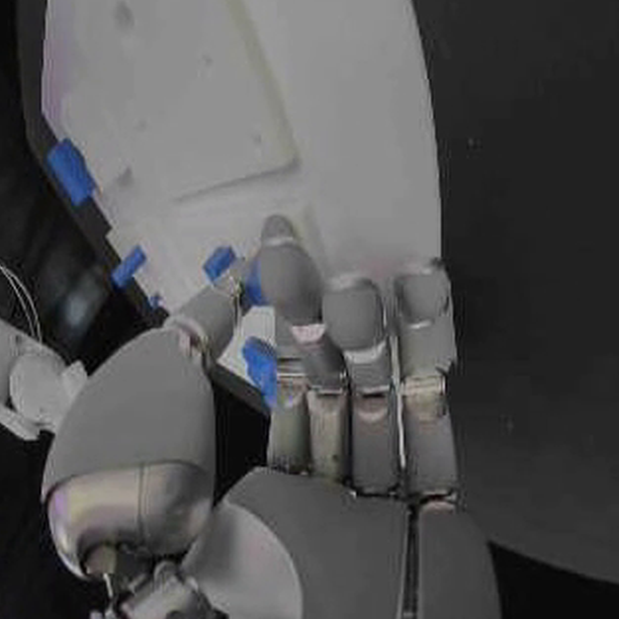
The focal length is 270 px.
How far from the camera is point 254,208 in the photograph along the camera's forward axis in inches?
5.21

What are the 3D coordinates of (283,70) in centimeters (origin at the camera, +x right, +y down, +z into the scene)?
(-0.7, -6.8, 8.1)

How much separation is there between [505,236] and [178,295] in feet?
0.89

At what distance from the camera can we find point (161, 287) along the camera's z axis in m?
0.28

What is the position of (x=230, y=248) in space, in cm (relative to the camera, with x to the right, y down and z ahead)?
(-4.5, -2.9, 14.9)

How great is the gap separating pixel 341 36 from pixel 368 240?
6.3 centimetres

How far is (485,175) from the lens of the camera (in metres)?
0.07

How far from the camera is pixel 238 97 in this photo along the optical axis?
8.6 centimetres

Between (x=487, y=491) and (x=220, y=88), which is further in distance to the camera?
(x=487, y=491)

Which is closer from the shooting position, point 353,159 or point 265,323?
point 353,159

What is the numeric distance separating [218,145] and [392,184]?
7.4 centimetres

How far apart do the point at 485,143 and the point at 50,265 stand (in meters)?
1.21

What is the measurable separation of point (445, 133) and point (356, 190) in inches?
1.48

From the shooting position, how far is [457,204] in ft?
0.27

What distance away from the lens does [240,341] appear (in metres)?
0.27

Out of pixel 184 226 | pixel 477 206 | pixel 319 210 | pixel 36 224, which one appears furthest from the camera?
pixel 36 224

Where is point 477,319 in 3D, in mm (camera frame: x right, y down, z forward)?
(73, 3, 105)

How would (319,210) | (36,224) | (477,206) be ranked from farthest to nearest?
(36,224), (319,210), (477,206)

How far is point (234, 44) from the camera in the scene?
0.07 m

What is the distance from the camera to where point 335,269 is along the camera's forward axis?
0.430 feet

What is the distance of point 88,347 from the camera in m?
0.96

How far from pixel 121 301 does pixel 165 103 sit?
1.26 meters

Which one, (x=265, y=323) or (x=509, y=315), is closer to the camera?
(x=509, y=315)
